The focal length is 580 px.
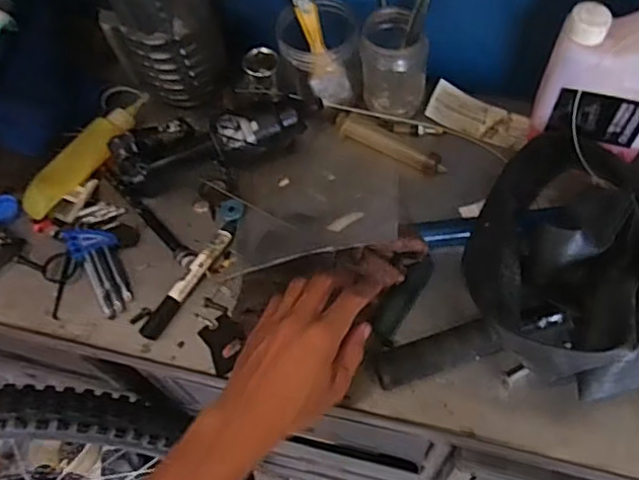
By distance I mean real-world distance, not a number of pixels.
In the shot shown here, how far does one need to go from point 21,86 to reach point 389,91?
0.427m

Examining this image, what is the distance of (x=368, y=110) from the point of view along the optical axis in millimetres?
689

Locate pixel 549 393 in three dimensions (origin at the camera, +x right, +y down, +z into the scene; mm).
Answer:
(220, 146, 539)

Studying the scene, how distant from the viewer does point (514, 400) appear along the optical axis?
0.536 meters

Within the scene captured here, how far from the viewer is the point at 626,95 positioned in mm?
545

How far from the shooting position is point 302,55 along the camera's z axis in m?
0.653

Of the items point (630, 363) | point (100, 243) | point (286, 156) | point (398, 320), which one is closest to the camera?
point (630, 363)

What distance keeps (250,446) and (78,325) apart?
0.265m

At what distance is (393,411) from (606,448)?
191 millimetres

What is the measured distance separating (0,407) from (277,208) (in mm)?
444

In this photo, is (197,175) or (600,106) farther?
(197,175)

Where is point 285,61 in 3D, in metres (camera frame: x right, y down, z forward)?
(-0.038, -0.202, 0.658)

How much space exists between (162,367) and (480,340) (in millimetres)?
303

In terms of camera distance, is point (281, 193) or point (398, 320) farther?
point (281, 193)

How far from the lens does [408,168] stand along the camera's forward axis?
658 mm

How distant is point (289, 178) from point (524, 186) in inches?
10.35

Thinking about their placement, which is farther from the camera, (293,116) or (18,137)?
(18,137)

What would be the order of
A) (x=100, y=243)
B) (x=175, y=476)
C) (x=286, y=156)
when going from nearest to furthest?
1. (x=175, y=476)
2. (x=100, y=243)
3. (x=286, y=156)

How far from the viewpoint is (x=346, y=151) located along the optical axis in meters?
0.687

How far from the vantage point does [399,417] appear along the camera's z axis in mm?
530

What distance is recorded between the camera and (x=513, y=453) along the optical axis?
51.0 centimetres

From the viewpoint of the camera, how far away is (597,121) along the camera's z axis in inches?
22.99

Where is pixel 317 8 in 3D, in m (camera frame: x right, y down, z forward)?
(-0.001, -0.257, 0.639)
